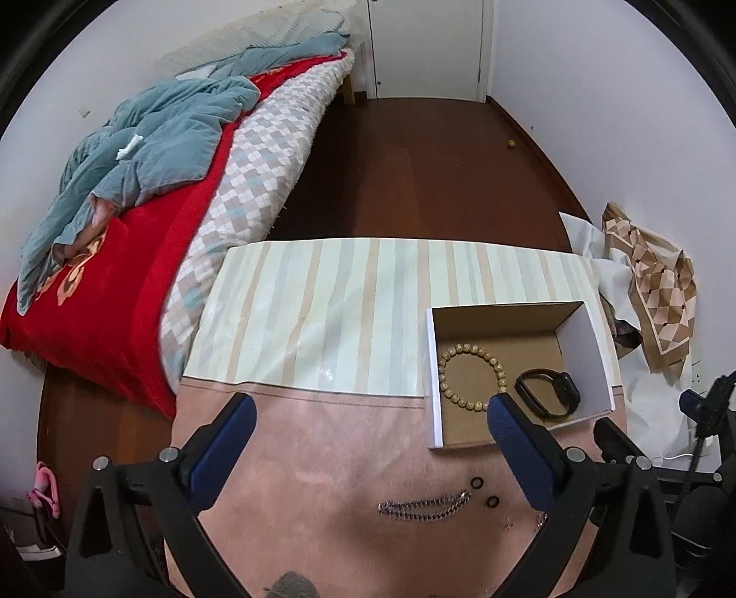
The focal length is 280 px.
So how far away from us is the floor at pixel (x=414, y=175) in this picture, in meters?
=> 1.174 meters
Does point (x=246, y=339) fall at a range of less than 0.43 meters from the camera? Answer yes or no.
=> Yes
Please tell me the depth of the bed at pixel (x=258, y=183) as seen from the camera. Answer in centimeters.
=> 47.4 centimeters
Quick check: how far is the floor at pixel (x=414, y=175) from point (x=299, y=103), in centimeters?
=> 64.9 centimeters
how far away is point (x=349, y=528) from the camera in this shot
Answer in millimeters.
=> 217 millimeters
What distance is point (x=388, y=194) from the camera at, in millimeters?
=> 1113 millimeters
